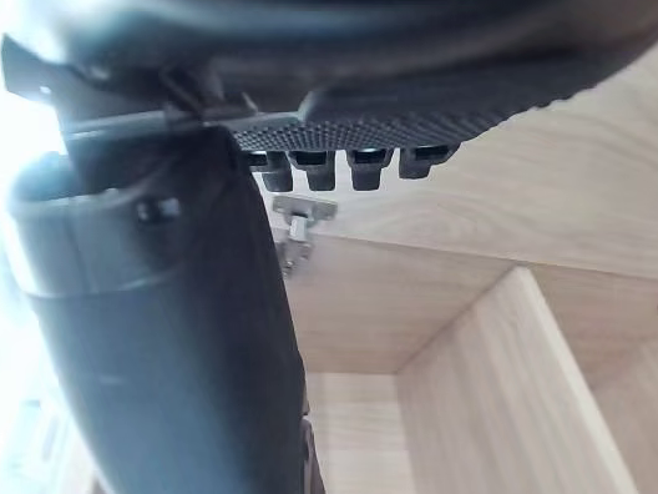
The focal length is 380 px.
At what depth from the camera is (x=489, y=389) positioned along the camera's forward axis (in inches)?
17.06

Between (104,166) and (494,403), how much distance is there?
1.532ft

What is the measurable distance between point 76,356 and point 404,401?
626 millimetres

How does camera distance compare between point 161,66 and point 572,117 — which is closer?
point 161,66

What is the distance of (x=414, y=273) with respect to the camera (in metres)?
0.40

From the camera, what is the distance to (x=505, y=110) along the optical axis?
6.2cm

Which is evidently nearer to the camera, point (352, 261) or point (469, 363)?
point (352, 261)

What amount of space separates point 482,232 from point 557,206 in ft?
0.23

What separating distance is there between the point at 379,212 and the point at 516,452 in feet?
0.93

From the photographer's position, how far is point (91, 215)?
0.154 feet

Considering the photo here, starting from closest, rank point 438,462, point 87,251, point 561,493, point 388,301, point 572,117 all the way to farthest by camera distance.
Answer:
point 87,251 → point 572,117 → point 561,493 → point 388,301 → point 438,462

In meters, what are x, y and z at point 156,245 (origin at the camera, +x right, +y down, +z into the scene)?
(-0.023, 0.000, 0.051)

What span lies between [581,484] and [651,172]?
274mm

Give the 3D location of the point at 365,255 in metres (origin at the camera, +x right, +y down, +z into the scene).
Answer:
(0.036, 0.008, 0.366)

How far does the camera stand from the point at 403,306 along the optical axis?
44.9cm

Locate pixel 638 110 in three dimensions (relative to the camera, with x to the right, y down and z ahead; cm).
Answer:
(23.9, -10.5, 28.8)

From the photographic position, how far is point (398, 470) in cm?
57.2

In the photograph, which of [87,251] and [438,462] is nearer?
[87,251]

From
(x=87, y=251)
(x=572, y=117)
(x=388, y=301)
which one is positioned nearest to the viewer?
(x=87, y=251)

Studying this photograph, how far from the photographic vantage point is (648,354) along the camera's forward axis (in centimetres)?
59.6

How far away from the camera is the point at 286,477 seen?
0.228 feet

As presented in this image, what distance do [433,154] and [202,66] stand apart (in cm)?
8.1

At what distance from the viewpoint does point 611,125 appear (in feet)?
0.97
